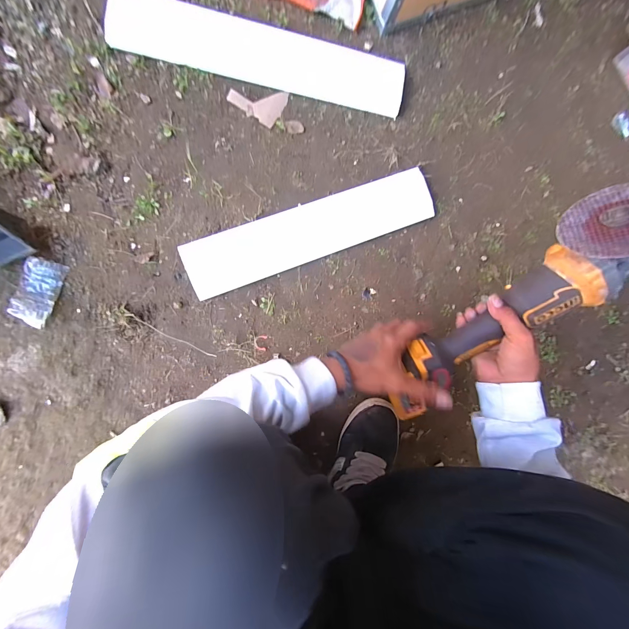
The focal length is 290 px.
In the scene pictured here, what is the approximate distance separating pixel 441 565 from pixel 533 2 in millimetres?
1028

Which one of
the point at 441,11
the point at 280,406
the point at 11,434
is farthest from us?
the point at 441,11

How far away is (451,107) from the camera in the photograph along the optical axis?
0.60m

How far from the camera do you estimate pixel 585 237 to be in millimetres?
325

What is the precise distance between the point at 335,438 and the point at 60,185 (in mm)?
654

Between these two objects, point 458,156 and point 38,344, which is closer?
point 38,344

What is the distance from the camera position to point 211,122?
1.767 ft

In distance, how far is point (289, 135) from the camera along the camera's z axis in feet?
1.82

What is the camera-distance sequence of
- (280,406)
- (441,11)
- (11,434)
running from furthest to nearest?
(441,11)
(11,434)
(280,406)

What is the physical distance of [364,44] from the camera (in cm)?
58.0

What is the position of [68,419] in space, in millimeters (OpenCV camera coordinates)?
(-406, 173, 485)

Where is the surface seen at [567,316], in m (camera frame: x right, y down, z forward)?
(0.537, 0.006, 0.625)

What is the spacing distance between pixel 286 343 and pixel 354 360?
8.62 inches

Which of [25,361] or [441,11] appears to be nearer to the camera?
[25,361]

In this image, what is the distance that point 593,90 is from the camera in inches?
25.49

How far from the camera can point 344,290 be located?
0.57 metres

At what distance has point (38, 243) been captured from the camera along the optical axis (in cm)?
48.6

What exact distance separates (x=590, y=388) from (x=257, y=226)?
0.77m

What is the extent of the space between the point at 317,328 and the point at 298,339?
42mm

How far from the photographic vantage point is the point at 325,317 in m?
0.56

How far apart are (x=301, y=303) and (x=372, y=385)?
24.9 centimetres

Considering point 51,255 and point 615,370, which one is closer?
point 51,255

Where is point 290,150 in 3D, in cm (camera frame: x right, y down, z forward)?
(-4.4, -30.9, 55.6)
